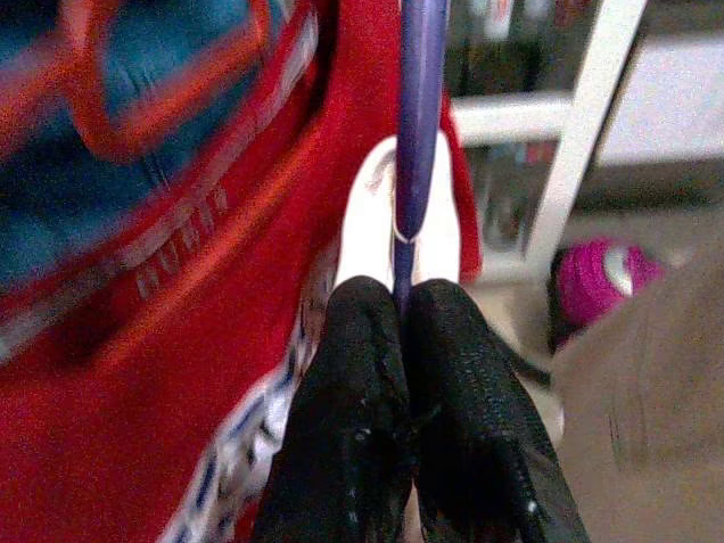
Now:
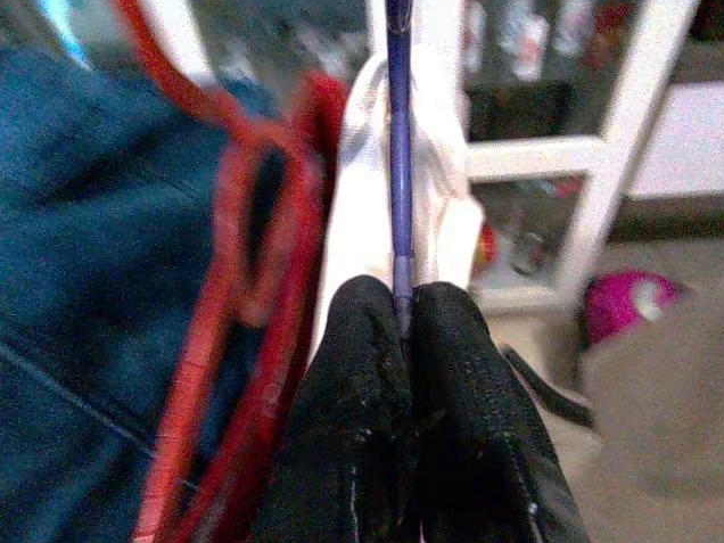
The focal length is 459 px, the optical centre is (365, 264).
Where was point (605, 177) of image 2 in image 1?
[572, 142]
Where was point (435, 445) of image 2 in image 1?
on the gripper
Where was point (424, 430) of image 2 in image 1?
on the gripper
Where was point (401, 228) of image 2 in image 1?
moved
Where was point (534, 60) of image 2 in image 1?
[503, 19]
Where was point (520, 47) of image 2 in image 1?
[489, 6]
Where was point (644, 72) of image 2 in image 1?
[612, 29]
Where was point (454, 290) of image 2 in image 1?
on the gripper
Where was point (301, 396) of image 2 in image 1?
on the gripper
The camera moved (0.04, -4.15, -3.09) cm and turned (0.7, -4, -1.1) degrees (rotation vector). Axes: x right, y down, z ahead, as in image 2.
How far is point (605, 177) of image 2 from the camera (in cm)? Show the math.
Same point in image 1: (572, 142)
Lens distortion: small
With the camera's turn undone = (572, 142) rotated by (-0.7, 4, 1.1) degrees = (614, 148)
Parallax in y = 148 - 177 = -29 px
Pixels from centre = 148 - 264 = -116 px
Depth = (focal length * move down - pixels from centre * move ahead) / parallax = (459 * (-4.15) - (-116) * (-3.09)) / (-29) = (-1904.85 - 358.44) / (-29) = -2263.29 / (-29) = 78.0 cm
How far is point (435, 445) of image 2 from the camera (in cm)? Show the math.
Same point in image 1: it moves with the camera, so can't triangulate
Depth ≈ 6.3 cm
